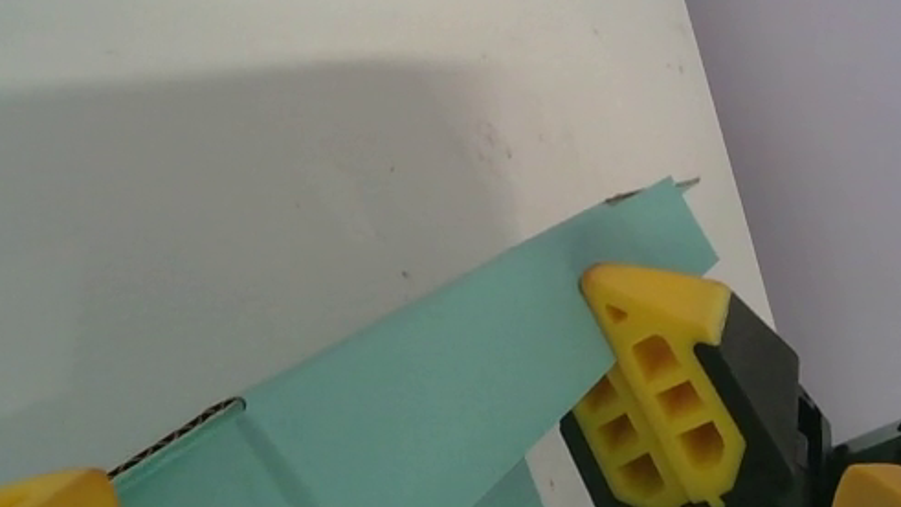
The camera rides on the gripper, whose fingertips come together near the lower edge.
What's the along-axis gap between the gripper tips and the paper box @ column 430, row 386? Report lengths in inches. Looks like 1.6 in.
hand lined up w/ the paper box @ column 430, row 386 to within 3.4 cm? Yes
